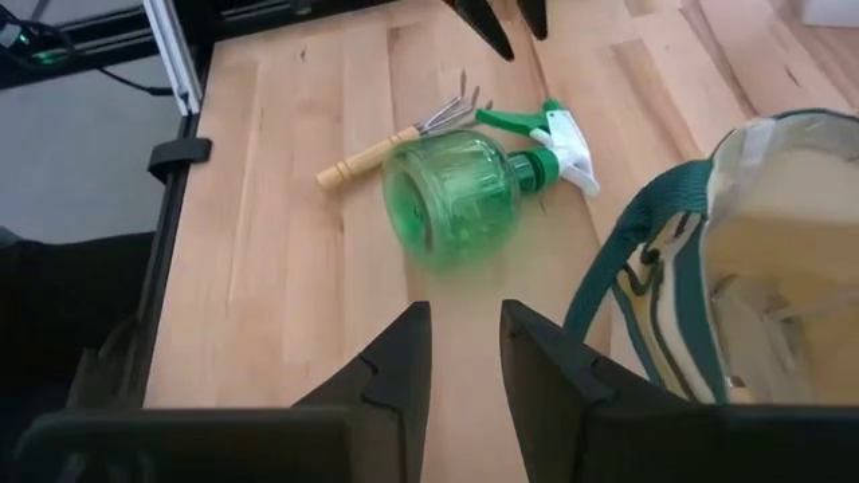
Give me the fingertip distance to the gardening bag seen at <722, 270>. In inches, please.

around 8.7 in

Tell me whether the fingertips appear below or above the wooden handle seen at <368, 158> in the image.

below

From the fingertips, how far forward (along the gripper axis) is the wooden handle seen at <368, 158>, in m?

around 0.259 m

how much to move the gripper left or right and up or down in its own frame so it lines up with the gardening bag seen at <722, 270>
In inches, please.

right 6.5 in / down 1.9 in

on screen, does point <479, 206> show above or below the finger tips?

above

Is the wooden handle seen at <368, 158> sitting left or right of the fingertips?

left

